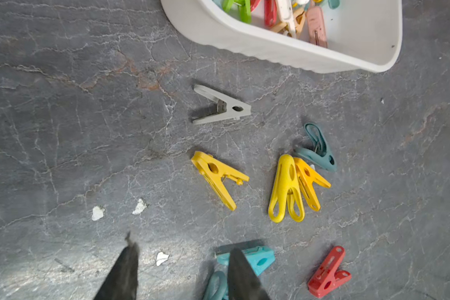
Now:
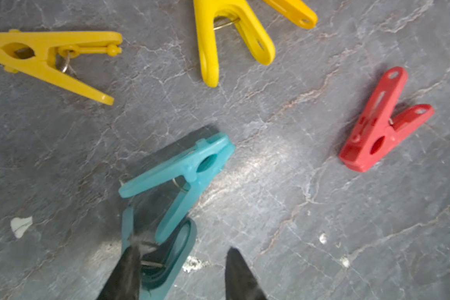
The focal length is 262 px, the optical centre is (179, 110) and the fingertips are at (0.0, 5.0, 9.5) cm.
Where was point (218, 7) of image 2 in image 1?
[290, 186]
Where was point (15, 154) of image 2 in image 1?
[177, 214]
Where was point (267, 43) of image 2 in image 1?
[302, 212]
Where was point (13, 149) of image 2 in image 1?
[178, 211]
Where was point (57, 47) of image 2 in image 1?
[222, 171]
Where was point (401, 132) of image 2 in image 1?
[336, 282]
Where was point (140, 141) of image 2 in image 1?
[231, 234]
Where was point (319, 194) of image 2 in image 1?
out of view
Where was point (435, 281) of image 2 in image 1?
out of view
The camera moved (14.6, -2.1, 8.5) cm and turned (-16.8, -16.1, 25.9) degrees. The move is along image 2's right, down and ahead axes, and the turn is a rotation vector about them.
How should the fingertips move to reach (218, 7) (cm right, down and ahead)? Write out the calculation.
In image 1: (290, 186)
Lens distortion: small
With the camera's turn undone = (290, 186) rotated by (16.8, 16.1, -25.9) degrees = (397, 32)
Parallax in x = 397 - 218 = 179 px
Pixels from centre = 397 - 179 = 218 px
Depth = (focal length * move right - pixels from centre * move ahead) / parallax = (262 * 14.6 - 218 * 8.5) / 179 = (3825.2 - 1853) / 179 = 1972.2 / 179 = 11.0 cm
Right of the camera: about 1.6 cm
Down from the camera: about -4.1 cm
Offset = (right, down, depth) - fingertips = (1.6, -4.1, 11.0) - (0.0, 5.0, 9.5) = (1.6, -9.1, 1.5) cm
Would the fingertips close on that exact spot? no
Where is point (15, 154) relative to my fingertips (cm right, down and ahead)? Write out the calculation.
In image 1: (177, 214)
Lens distortion: small
With the camera's turn undone = (177, 214) rotated by (16.8, 16.1, -25.9) degrees = (277, 112)
Parallax in x = 277 - 15 = 262 px
Pixels from centre = 277 - 179 = 98 px
Depth = (focal length * move right - pixels from centre * move ahead) / parallax = (262 * 14.6 - 98 * 8.5) / 262 = (3825.2 - 833) / 262 = 2992.2 / 262 = 11.4 cm
Right of the camera: about -7.2 cm
Down from the camera: about 1.8 cm
Offset = (right, down, depth) - fingertips = (-7.2, 1.8, 11.4) - (0.0, 5.0, 9.5) = (-7.2, -3.2, 1.9) cm
Would the fingertips close on that exact spot? no
